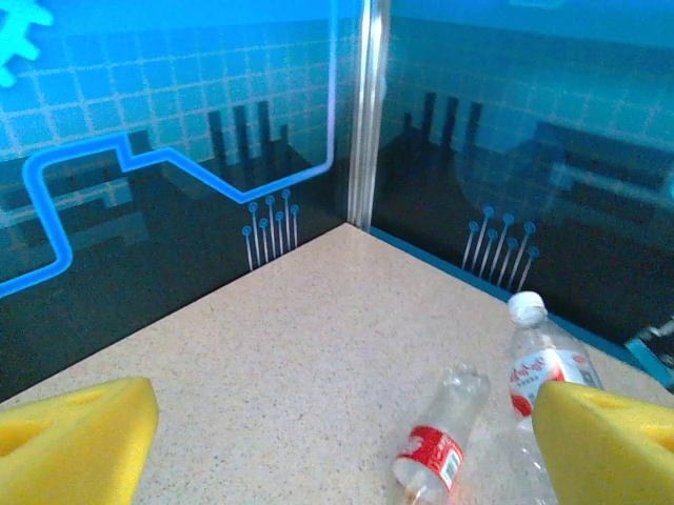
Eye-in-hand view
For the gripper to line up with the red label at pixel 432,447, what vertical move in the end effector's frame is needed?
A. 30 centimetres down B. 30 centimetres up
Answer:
A
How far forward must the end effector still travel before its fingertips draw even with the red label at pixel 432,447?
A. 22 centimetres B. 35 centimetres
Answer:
A
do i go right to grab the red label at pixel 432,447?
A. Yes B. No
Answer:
A
